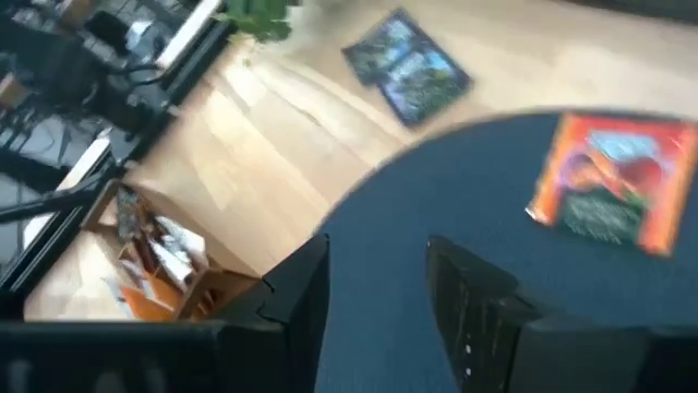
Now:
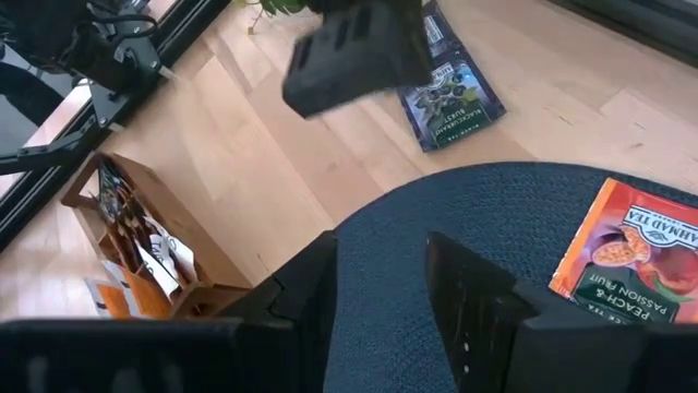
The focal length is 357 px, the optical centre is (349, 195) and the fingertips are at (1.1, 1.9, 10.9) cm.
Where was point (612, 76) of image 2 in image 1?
[556, 34]
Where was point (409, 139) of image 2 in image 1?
[391, 119]
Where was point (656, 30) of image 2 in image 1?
out of view
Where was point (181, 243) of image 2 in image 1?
[193, 236]
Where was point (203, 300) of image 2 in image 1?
[213, 286]
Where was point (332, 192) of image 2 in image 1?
[327, 178]
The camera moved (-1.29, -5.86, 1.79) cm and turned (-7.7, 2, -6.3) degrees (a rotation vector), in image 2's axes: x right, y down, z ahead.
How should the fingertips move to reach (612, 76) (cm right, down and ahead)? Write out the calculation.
In image 1: (556, 34)
Lens distortion: small
With the camera's turn undone = (556, 34) rotated by (7.7, -2, 6.3) degrees = (573, 2)
Disparity in y = 2 − 76 = -74 px
Pixels from centre = 2 − 195 = -193 px
Depth = (focal length × move down − pixels from centre × move ahead) ÷ disparity = (357 × (-5.86) − (-193) × 1.79) ÷ (-74) = (-2092.02 − (-345.47)) ÷ (-74) = -1746.55 ÷ (-74) = 23.6 cm
Right of the camera ≈ 17.7 cm
Down from the camera ≈ -7.9 cm
From the fingertips = (right, down, depth) − fingertips = (17.7, -7.9, 23.6) − (1.1, 1.9, 10.9) = (16.6, -9.8, 12.7) cm
Is that point where the fingertips would close? no
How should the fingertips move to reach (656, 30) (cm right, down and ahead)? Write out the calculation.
In image 1: out of view, so can't triangulate
Estimated depth ≈ 22.4 cm
Right of the camera ≈ 19.5 cm
Down from the camera ≈ -10.5 cm
From the fingertips = (right, down, depth) − fingertips = (19.5, -10.5, 22.4) − (1.1, 1.9, 10.9) = (18.4, -12.4, 11.5) cm
Is that point where the fingertips would close? no
